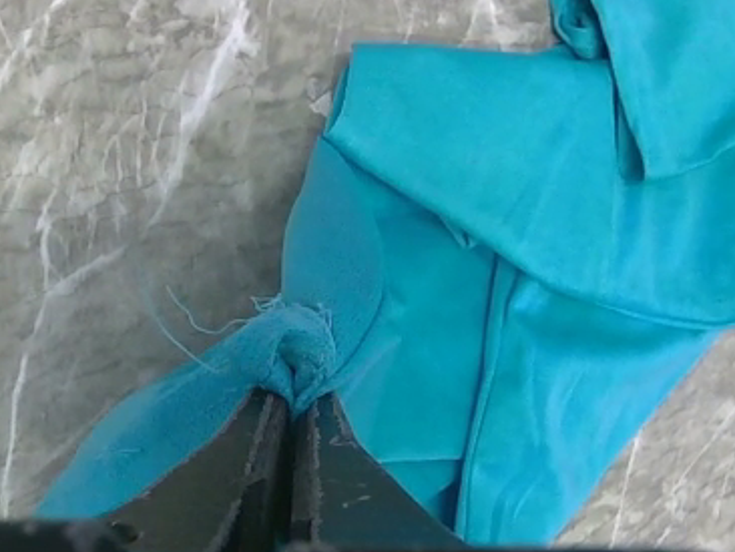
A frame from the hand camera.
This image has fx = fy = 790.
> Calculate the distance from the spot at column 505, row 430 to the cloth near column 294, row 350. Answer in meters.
0.193 m
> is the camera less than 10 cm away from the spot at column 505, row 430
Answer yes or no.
no
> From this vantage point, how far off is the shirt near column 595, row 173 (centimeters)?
32.8 cm
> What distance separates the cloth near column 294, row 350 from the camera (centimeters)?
14.8 cm
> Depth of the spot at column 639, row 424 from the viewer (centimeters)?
36.8 cm
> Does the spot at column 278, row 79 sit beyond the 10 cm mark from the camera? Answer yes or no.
yes
